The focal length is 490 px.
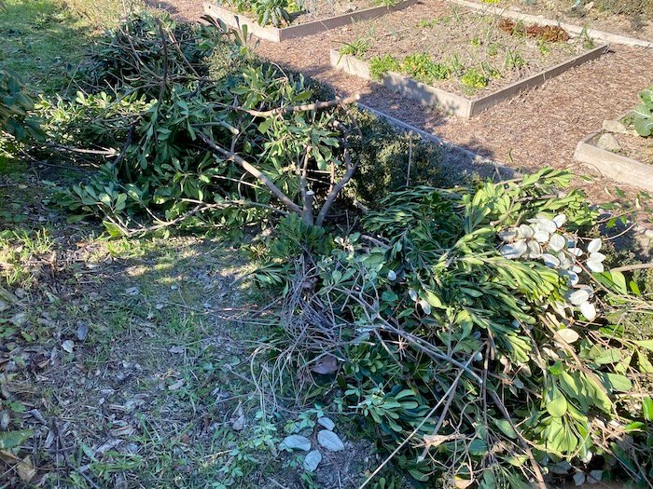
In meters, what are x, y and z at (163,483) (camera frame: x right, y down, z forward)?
(-0.81, 1.20, 2.43)

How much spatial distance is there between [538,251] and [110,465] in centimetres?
263

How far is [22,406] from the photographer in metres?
2.54

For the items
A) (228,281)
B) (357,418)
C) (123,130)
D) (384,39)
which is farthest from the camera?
(384,39)

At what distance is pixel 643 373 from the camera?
2.81 meters

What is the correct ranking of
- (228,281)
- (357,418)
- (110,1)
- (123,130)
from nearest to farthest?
(357,418)
(228,281)
(123,130)
(110,1)

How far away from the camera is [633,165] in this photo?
15.9ft

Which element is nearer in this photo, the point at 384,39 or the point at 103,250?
the point at 103,250

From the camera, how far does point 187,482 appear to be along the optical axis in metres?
2.46

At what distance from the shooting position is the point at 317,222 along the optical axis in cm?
385

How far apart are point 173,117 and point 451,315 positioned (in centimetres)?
275

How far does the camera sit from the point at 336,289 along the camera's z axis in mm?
3150

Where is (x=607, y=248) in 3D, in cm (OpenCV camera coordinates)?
(197, 3, 341)

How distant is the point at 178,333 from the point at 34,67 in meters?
6.20

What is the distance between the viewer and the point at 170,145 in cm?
415

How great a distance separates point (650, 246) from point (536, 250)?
1.64 metres

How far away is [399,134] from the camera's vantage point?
14.1ft

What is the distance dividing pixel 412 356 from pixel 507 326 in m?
0.59

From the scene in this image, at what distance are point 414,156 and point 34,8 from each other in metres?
9.81

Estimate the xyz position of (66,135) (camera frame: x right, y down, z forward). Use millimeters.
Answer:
(-2557, -1074, 4793)

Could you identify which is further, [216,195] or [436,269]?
[216,195]

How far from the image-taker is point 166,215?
3857 mm

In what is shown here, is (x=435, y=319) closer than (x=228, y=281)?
Yes
